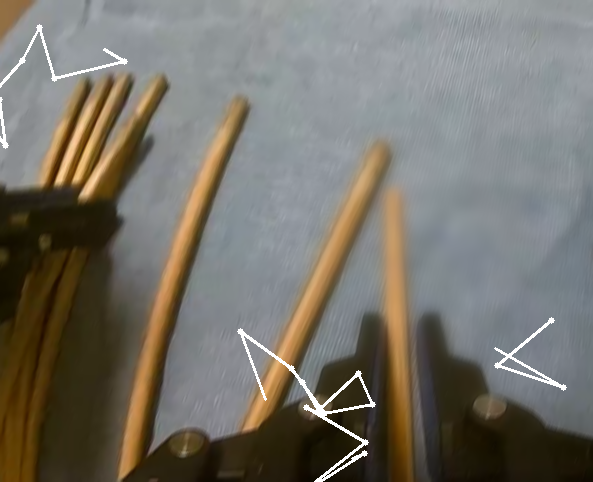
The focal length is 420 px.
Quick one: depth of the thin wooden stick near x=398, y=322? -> 12.1 centimeters
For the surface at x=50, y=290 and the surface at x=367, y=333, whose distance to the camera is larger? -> the surface at x=50, y=290
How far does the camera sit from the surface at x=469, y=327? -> 11.9 centimeters
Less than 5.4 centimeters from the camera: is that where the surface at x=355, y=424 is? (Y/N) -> N
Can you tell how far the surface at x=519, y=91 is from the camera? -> 14.7 centimeters
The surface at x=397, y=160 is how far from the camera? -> 14.7 centimeters
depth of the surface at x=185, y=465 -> 6.8 centimeters
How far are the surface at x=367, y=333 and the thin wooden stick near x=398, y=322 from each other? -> 1.5 centimeters
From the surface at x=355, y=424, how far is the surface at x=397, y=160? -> 9.9 centimeters
